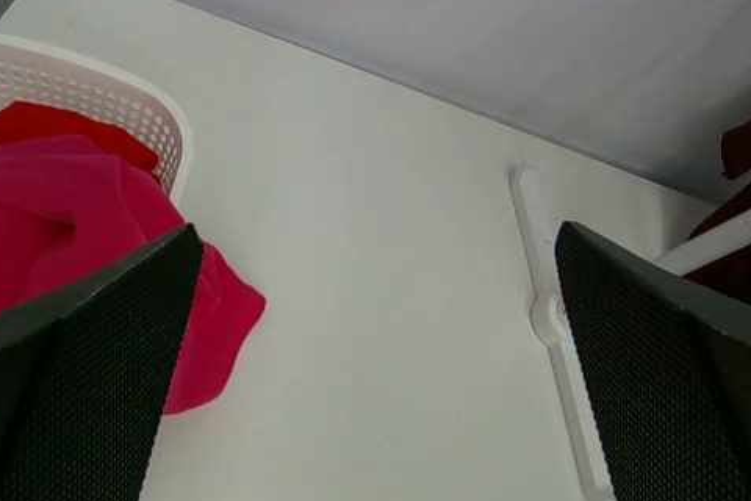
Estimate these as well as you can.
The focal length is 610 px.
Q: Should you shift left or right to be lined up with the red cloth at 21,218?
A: Left.
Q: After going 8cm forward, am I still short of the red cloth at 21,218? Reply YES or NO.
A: YES.
